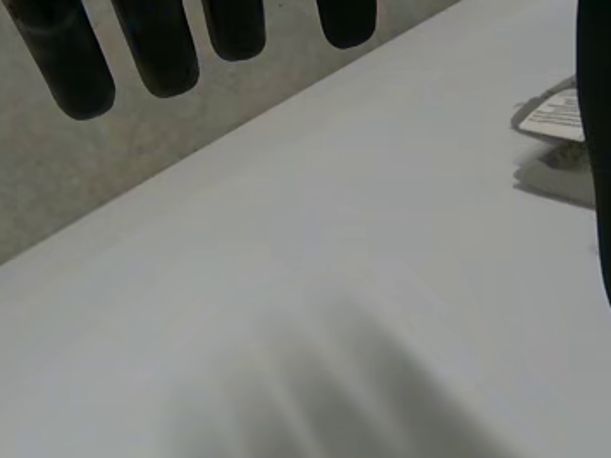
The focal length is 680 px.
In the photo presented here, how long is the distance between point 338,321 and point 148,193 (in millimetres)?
403

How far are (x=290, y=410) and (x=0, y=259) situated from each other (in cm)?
53.0

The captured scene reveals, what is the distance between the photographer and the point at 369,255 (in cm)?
32.7

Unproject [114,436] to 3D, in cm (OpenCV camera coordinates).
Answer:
(-8.2, 8.9, 29.4)

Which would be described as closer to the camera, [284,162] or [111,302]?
[111,302]

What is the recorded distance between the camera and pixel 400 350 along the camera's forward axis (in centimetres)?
25.1

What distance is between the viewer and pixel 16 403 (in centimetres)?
37.5

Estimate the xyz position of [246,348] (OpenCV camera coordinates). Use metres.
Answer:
(-0.026, 0.054, 0.305)

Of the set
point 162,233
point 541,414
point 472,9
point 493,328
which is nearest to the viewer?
point 541,414

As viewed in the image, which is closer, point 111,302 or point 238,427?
point 238,427

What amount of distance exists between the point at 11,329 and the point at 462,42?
1.419ft

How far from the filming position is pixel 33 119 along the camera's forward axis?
0.666 meters

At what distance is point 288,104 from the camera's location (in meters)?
0.708

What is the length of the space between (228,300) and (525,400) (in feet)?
0.624

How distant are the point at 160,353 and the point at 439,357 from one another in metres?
0.159

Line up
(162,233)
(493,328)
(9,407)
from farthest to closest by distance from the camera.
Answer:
(162,233) > (9,407) > (493,328)

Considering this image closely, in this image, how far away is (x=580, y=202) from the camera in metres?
0.278

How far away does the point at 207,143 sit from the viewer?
2.363 feet

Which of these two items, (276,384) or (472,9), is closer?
(276,384)

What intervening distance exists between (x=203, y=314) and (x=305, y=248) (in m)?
0.064

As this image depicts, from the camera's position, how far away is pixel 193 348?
32.9 centimetres

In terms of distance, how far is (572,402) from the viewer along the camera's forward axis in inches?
7.50

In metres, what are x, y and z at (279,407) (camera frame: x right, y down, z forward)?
(-0.010, 0.068, 0.256)
